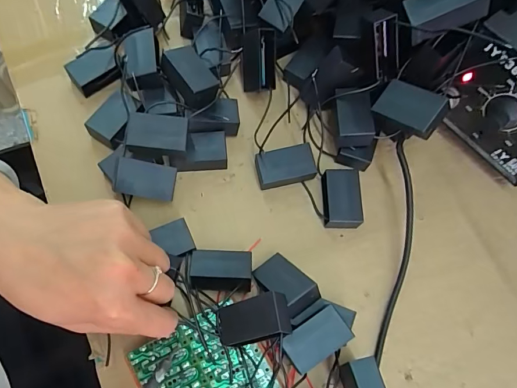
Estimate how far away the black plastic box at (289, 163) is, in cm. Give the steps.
Edge pixels: (256, 172), (314, 160)
Real size ~ 5.3 cm
Size in the image = sqrt((314 - 256)**2 + (172 - 160)**2) = 59 px
Focal length ~ 360 px
Distance from the camera = focal length * real size / size in the image = 360 * 5.3 / 59 = 32.3 cm
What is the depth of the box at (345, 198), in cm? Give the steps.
Edge pixels: (340, 168), (344, 228)
Real size ~ 5.2 cm
Size in the image = sqrt((344 - 340)**2 + (228 - 168)**2) = 60 px
Distance from the camera = focal length * real size / size in the image = 360 * 5.2 / 60 = 31.2 cm
